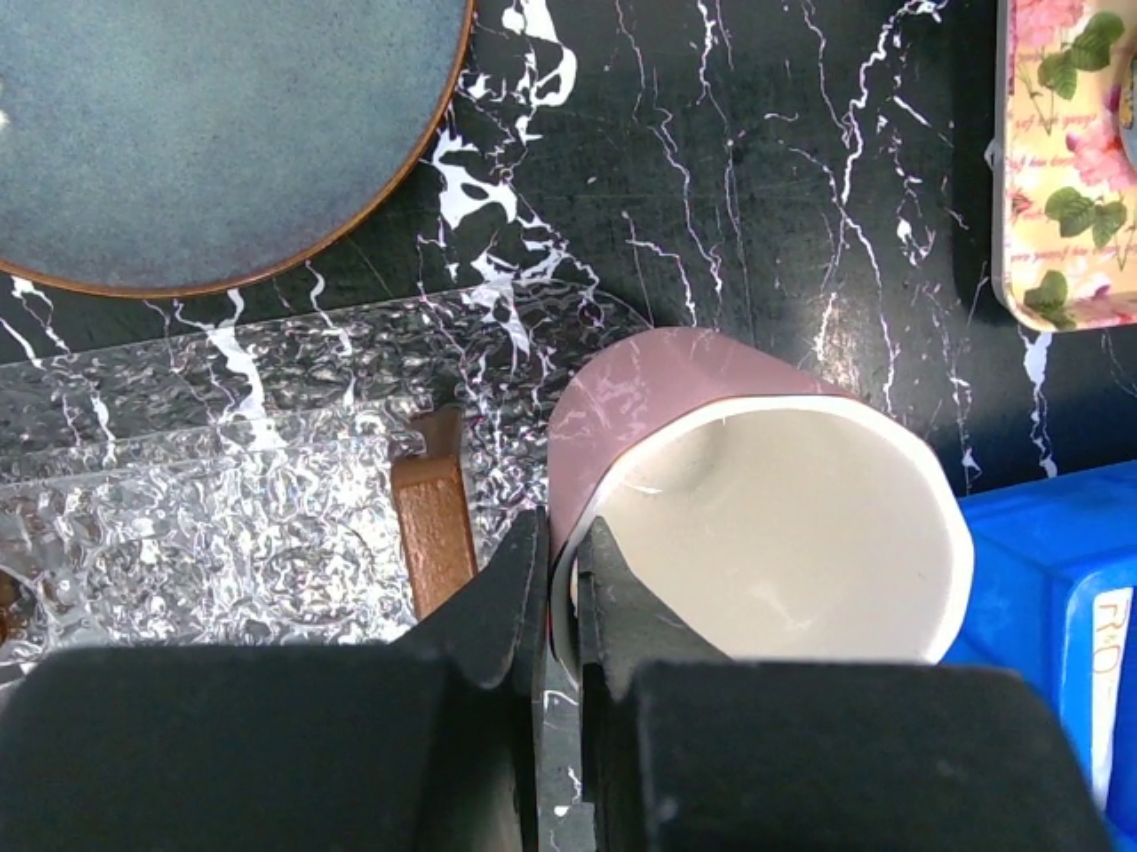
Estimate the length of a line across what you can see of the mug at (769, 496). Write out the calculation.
Real size ≈ 7.5 cm
Edge pixels: (549, 505), (949, 489)
Apparent size = √((949 - 549)² + (505 - 489)²) = 400 px
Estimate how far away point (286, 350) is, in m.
0.252
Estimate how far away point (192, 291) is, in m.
0.220
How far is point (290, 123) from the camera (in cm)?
22.7
